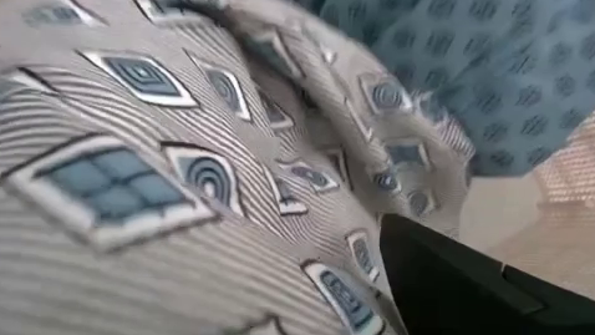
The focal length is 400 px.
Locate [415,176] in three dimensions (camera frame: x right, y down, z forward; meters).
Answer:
(0.049, 0.004, 0.175)

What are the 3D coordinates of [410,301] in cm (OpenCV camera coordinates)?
(2.5, 3.0, 9.3)

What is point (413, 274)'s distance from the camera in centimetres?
9.2

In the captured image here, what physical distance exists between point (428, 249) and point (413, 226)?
14 millimetres

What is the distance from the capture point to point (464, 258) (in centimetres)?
8.2

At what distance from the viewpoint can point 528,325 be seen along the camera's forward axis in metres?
0.06

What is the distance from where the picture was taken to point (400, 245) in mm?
98

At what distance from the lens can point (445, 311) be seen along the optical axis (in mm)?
81

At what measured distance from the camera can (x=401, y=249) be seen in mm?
98

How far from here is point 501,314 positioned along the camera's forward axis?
0.07 meters

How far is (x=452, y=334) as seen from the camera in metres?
0.08
